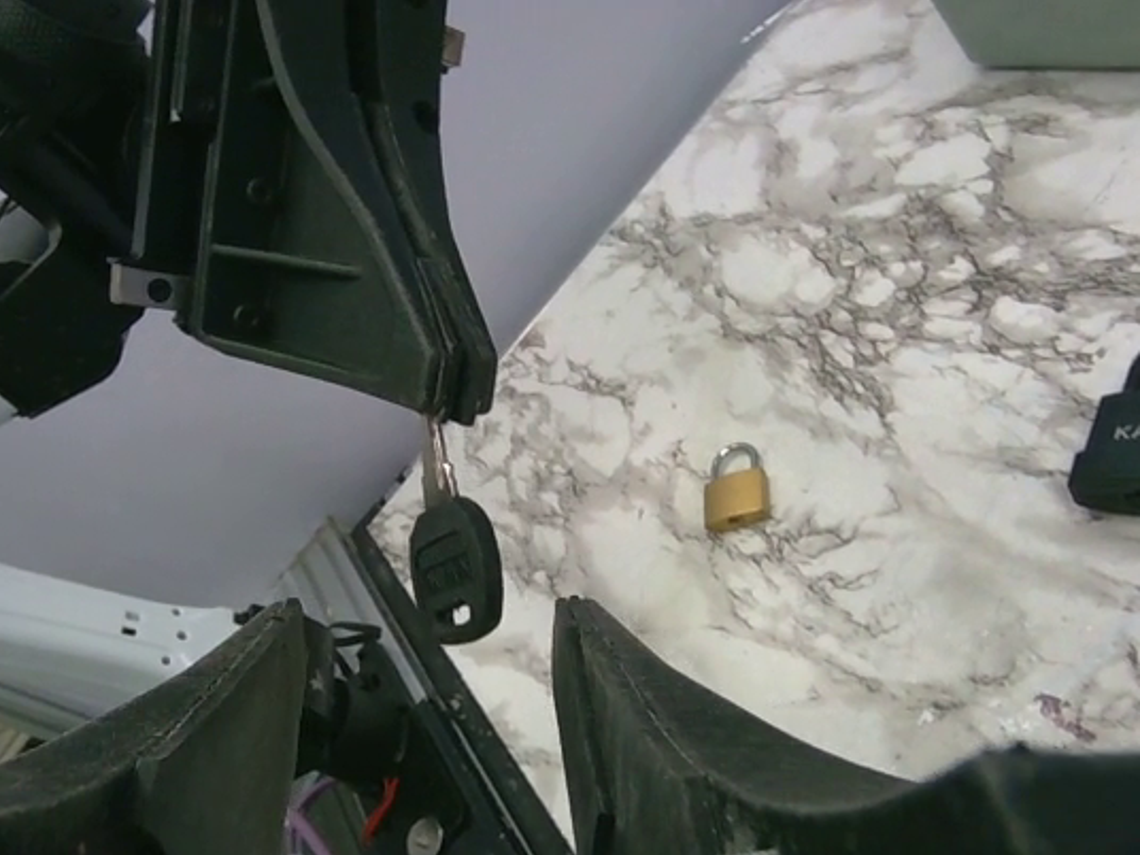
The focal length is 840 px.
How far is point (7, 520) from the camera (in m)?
0.71
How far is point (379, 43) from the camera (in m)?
0.19
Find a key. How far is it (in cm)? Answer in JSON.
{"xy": [456, 560], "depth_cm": 16.0}
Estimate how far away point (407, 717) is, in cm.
58.5
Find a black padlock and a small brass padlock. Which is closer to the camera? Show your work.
Black padlock: at (1104, 479), depth: about 33.6 cm
Small brass padlock: at (736, 496), depth: about 48.1 cm
Compare the depths: 33.6 < 48.1
Closer: black padlock
